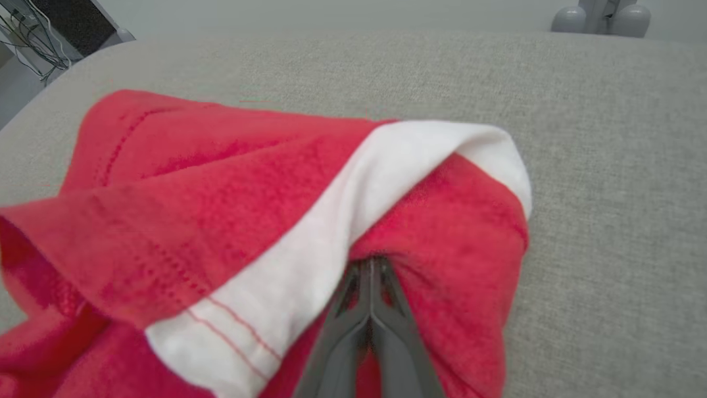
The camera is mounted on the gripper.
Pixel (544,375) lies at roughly 0.101 m from the camera.
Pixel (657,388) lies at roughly 0.089 m from the camera.
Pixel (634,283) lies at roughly 0.109 m from the camera.
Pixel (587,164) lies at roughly 0.146 m from the camera.
